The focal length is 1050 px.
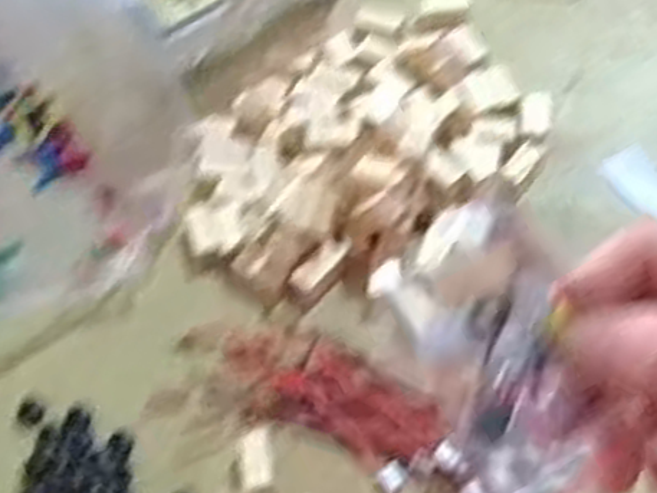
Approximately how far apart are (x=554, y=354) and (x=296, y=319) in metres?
0.15

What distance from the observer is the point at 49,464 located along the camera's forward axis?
0.38 meters

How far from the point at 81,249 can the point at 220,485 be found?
11.9 centimetres

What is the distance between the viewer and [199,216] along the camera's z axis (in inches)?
16.86

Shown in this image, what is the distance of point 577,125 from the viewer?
444 mm

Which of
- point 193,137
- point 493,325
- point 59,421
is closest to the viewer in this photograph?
point 493,325

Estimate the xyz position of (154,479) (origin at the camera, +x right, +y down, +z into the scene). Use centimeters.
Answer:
(-5.9, 8.1, 37.4)

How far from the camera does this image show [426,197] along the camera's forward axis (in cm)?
41.2

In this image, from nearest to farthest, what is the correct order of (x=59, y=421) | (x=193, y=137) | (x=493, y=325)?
1. (x=493, y=325)
2. (x=59, y=421)
3. (x=193, y=137)

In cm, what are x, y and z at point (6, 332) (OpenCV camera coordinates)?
(-11.7, 3.2, 40.9)

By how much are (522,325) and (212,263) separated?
0.17 meters

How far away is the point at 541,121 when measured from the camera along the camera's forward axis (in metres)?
0.44

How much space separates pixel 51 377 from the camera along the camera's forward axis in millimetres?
404

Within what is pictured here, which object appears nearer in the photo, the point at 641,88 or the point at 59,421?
the point at 59,421

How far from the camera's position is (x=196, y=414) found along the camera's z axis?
387mm

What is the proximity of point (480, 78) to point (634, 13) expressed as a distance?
89 millimetres

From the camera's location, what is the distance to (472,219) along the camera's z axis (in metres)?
0.28

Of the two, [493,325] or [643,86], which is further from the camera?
[643,86]

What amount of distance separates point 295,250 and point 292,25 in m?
0.13

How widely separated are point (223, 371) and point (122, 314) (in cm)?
4.8

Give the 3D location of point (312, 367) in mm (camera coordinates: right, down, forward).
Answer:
(-5, 44, 390)

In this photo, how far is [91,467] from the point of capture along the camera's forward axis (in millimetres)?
380

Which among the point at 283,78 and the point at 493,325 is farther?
the point at 283,78
